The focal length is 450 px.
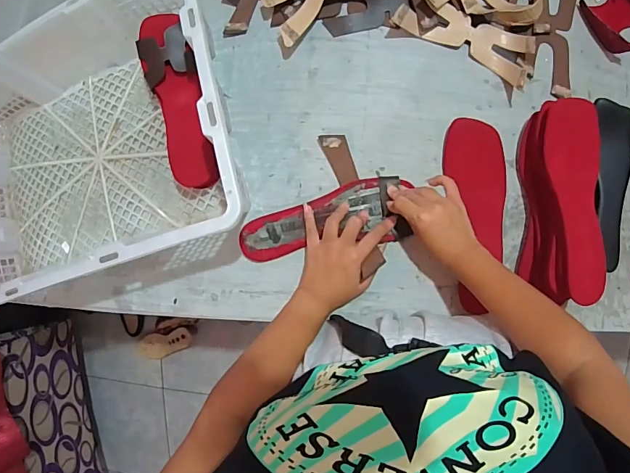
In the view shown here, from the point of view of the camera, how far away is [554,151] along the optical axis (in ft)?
1.513

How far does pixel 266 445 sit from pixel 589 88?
0.617 metres

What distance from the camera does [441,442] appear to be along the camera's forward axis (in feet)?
0.697

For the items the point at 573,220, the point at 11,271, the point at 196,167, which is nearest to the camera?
the point at 573,220

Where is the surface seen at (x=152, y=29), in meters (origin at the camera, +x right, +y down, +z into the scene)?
(-0.215, -0.275, 0.517)

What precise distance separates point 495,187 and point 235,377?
38.6 centimetres

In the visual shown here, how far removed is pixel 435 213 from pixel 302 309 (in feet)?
0.591

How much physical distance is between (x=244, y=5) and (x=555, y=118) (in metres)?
0.447

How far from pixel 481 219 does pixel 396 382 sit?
1.095 ft

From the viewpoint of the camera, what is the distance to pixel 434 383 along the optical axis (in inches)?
9.85

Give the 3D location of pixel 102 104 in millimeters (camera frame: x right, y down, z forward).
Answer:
(-324, -206, 608)

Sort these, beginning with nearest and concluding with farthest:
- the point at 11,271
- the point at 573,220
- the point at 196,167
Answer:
the point at 573,220
the point at 196,167
the point at 11,271

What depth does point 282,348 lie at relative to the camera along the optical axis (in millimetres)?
430

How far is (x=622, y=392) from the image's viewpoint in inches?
10.28

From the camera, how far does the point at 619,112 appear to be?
19.45 inches

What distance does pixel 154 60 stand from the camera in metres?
0.527

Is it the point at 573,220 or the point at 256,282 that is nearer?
the point at 573,220

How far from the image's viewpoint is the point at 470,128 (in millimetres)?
534

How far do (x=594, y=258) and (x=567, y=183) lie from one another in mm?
91

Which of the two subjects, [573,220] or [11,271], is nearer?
[573,220]

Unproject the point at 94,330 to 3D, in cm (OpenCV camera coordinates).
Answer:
(-77.8, 31.4, 140.6)

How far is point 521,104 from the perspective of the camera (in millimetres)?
547
